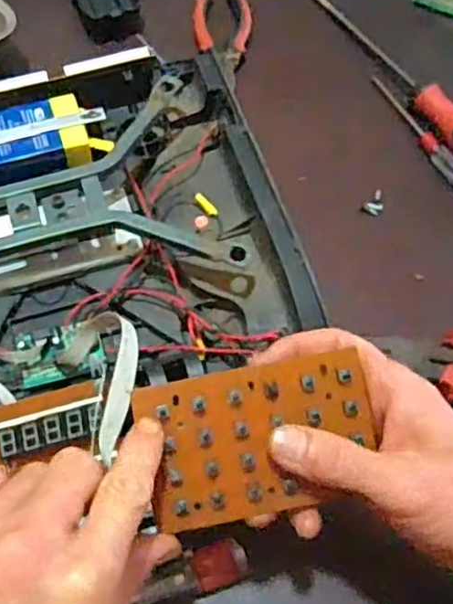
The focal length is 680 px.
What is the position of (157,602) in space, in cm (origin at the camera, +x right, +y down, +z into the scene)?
(-4.0, 17.4, 38.4)

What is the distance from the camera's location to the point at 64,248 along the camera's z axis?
0.47 meters

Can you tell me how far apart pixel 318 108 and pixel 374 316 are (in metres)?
0.19

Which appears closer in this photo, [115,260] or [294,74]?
[115,260]

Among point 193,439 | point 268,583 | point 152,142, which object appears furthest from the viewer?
point 152,142

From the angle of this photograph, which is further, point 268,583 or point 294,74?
point 294,74

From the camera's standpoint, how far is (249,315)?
0.44m

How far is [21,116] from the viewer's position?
0.48 meters

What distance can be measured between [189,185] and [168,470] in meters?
0.23

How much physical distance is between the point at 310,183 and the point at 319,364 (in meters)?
0.24

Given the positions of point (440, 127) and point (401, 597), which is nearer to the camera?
point (401, 597)

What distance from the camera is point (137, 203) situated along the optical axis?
486 millimetres

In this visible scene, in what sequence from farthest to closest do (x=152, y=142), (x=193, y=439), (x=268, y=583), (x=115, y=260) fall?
(x=152, y=142) → (x=115, y=260) → (x=268, y=583) → (x=193, y=439)

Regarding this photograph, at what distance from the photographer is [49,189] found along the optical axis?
1.479 feet

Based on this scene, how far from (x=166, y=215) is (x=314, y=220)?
0.384 ft

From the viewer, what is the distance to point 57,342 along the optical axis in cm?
42.4

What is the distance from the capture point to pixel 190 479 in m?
0.32

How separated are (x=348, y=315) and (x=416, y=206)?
4.56 inches

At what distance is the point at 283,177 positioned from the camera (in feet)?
1.78

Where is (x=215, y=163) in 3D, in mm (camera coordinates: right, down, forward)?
(-9, -98, 492)

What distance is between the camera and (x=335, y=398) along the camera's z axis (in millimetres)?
332

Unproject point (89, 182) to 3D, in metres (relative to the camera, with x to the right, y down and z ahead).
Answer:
(-0.092, -0.080, 0.454)

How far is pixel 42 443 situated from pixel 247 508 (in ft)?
0.41
